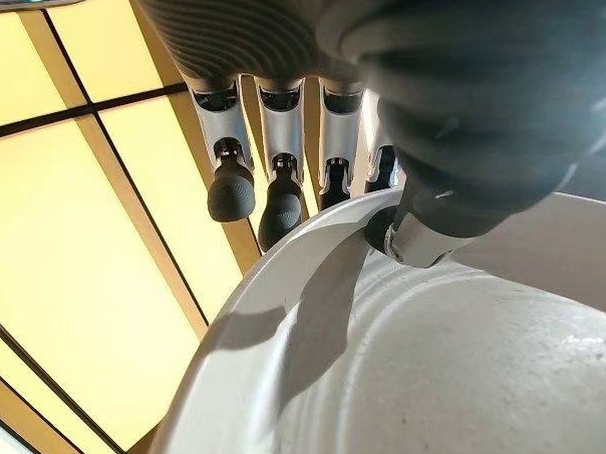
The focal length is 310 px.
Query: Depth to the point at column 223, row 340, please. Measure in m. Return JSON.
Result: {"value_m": 0.056}
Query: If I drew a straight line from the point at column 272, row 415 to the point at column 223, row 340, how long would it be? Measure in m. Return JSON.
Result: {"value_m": 0.020}
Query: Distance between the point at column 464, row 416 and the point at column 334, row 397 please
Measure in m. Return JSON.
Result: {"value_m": 0.035}
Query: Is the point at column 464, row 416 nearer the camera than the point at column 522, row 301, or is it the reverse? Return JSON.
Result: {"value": "point at column 464, row 416"}
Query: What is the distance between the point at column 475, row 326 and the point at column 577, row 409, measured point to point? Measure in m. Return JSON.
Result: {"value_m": 0.032}
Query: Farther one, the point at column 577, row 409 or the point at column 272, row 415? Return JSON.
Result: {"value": "point at column 577, row 409"}
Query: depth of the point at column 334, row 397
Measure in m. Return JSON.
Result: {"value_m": 0.074}
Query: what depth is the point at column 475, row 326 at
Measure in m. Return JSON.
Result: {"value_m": 0.098}
